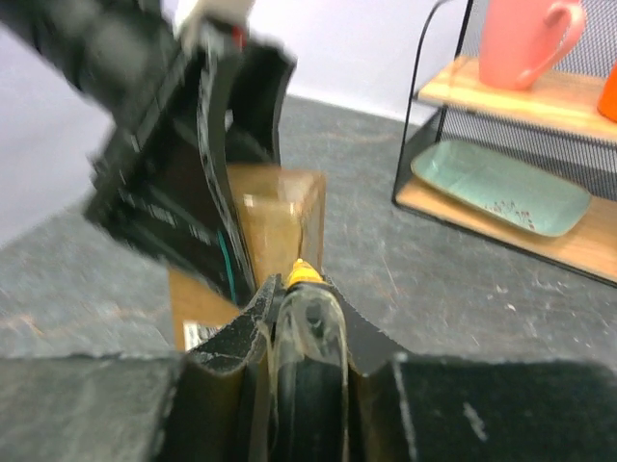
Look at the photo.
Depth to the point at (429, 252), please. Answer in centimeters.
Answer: About 47.2 cm.
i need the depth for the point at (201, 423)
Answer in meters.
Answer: About 0.040 m.
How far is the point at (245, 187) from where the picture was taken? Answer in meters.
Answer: About 0.193 m.
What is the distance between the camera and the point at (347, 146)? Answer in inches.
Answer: About 26.2 in.
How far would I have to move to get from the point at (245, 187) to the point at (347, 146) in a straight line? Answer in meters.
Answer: About 0.501 m.
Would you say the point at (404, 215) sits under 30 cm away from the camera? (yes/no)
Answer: No.
